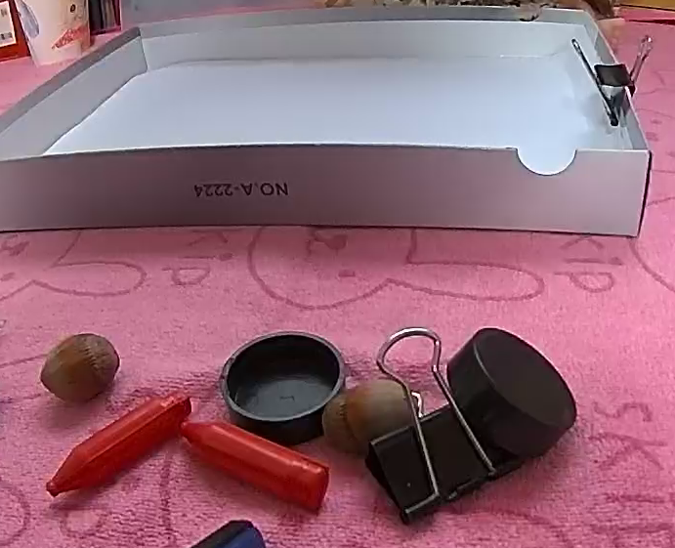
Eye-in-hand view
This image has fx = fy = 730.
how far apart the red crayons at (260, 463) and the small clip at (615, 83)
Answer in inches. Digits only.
9.0
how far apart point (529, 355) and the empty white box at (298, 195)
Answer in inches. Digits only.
4.8
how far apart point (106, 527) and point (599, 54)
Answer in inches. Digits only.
13.2
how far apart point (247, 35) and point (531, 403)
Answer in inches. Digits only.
14.8
